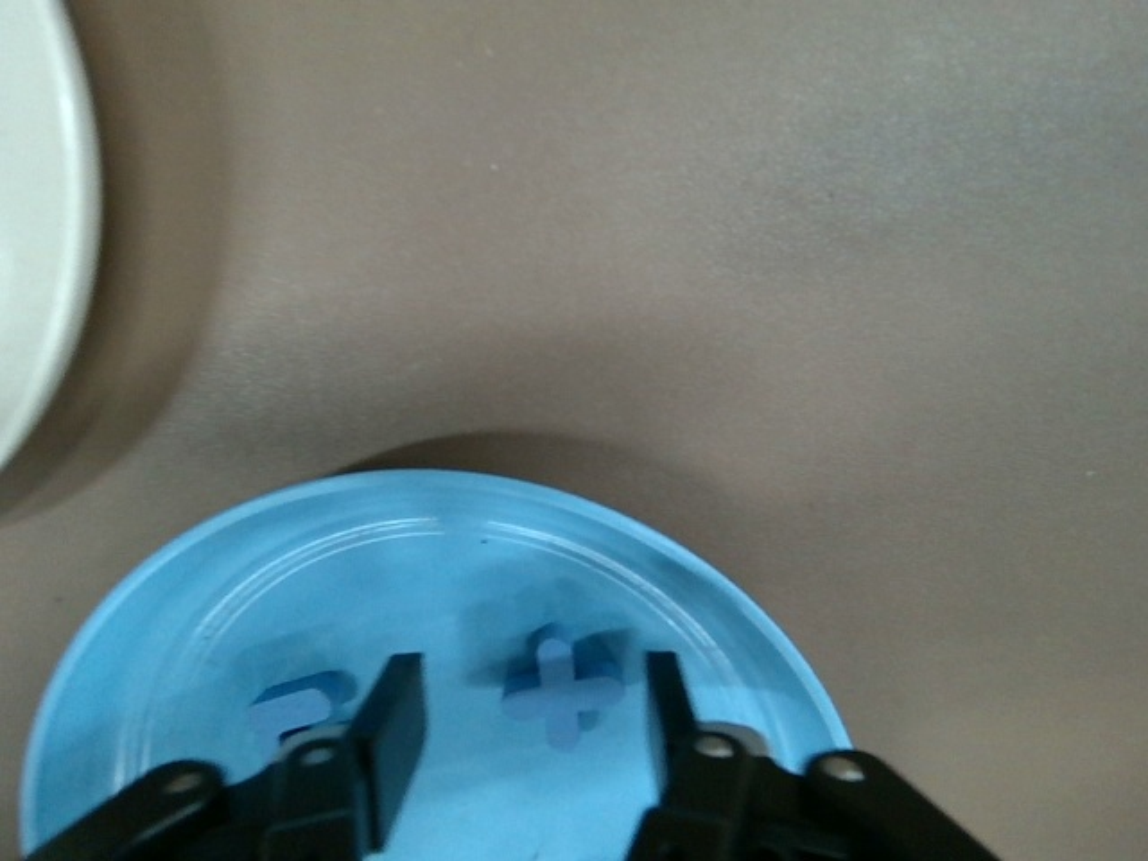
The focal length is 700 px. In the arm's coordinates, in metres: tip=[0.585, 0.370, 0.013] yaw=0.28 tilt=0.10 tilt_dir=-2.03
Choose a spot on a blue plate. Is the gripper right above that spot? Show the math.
Blue plate: at (162, 612)
Where the gripper would land: (534, 676)
Error right in the picture: about -0.087 m
Error up in the picture: about 0.018 m
Picture right, in the arm's axes = (cos(yaw), sin(yaw)) = (cos(0.28), sin(0.28)) = (0.961, 0.276)
Picture up, in the arm's axes = (-sin(yaw), cos(yaw)) = (-0.276, 0.961)
Move = error right * picture right + error up * picture up = -0.087 * (0.961, 0.276) + 0.018 * (-0.276, 0.961) = (-0.089, -0.007) m
Target = tip + move = (0.585, 0.370) + (-0.089, -0.007) = (0.496, 0.363) m
Distance to move = sqrt((-0.089)^2 + (-0.007)^2) = 0.089 m
Lined up (within 0.02 m)? 0.089 >= 0.02, so no
